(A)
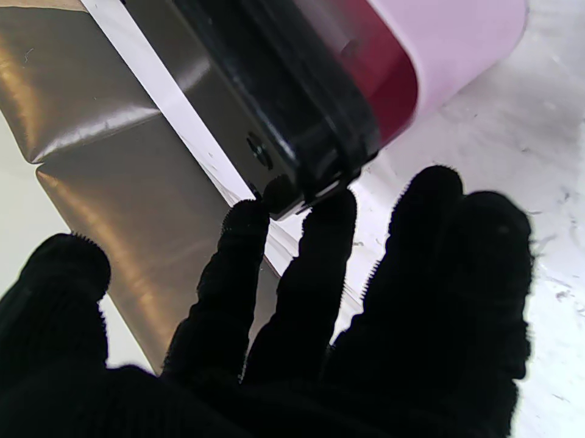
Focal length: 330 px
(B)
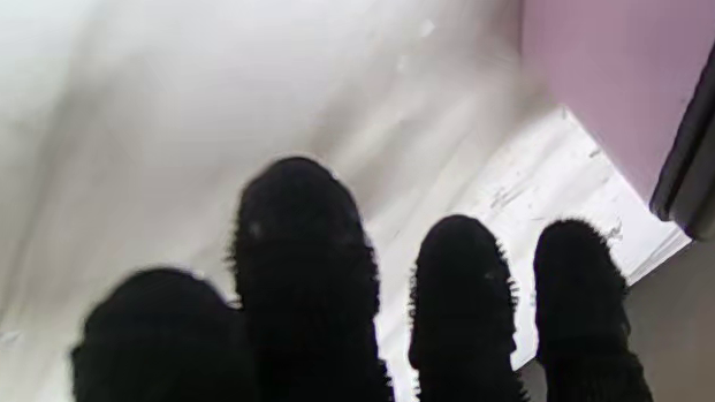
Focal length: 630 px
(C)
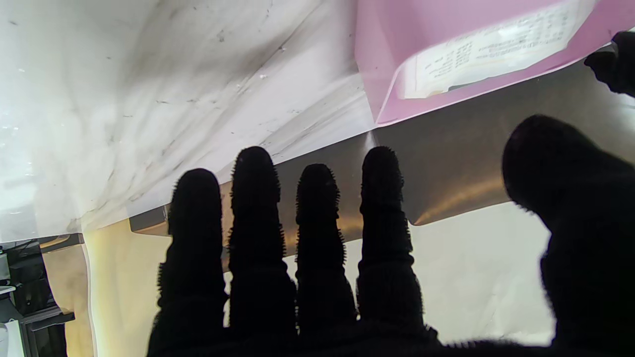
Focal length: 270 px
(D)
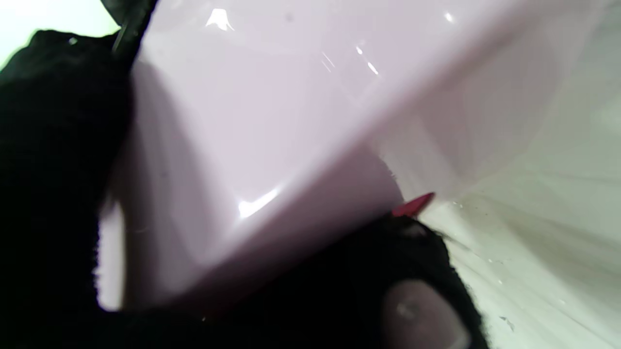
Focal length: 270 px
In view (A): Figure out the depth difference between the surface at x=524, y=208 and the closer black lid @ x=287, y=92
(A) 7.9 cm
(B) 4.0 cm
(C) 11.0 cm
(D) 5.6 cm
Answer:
A
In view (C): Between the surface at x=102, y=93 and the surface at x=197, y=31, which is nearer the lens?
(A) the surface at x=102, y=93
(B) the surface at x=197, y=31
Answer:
B
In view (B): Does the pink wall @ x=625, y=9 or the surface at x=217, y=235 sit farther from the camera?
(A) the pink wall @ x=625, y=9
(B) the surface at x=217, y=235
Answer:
B
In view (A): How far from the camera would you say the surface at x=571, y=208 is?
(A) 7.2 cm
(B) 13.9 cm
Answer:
B
